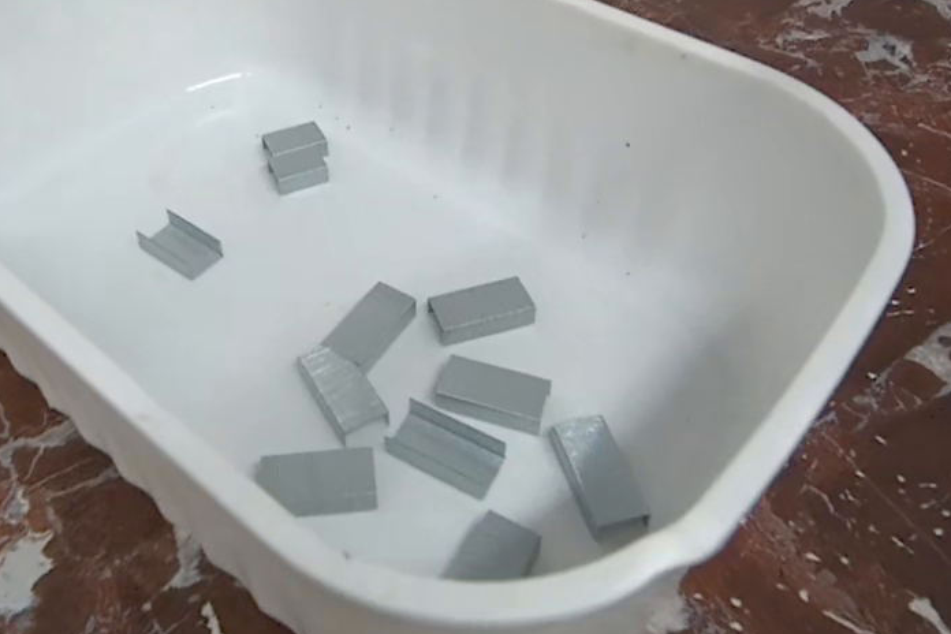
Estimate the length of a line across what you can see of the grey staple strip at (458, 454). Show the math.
Physical size ≈ 2.5 cm
Edges: (401, 424), (495, 474)
Apparent size = √((495 - 401)² + (474 - 424)²) = 106 px
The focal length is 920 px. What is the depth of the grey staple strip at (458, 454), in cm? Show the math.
Depth = focal length · physical size / apparent size = 920 · 2.5 / 106 = 21.7 cm
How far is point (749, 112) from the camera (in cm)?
22.2
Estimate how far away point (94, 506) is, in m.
0.219
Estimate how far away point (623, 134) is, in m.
0.252
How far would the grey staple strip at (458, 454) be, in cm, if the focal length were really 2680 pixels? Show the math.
Depth = focal length · physical size / apparent size = 2680 · 2.5 / 106 = 63.2 cm
